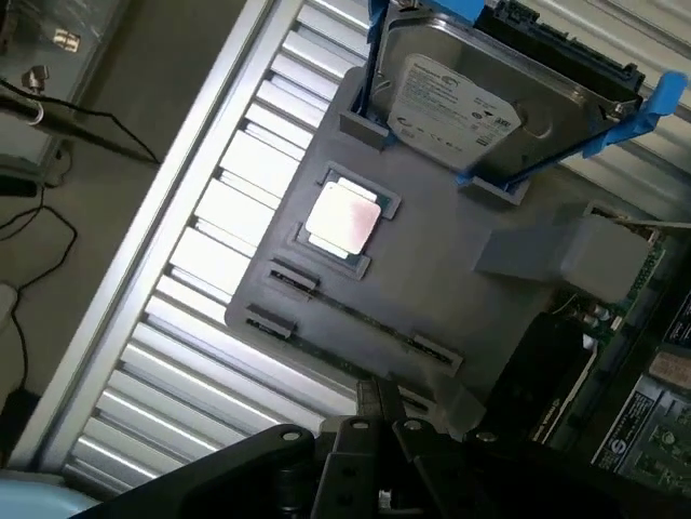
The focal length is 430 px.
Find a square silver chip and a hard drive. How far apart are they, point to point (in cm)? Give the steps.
Square silver chip: at (343, 217), depth ≈ 28.9 cm
Hard drive: at (475, 97), depth ≈ 19.1 cm
Gap in the image plane ≈ 7.4 cm
Depth gap = 28.9 - 19.1 = 9.8 cm
Total distance = √(gap in the image plane² + depth gap²) = √(7.4² + 9.8²) = 12.3 cm
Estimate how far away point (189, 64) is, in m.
1.082
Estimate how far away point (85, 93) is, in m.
1.062
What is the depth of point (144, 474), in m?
0.314
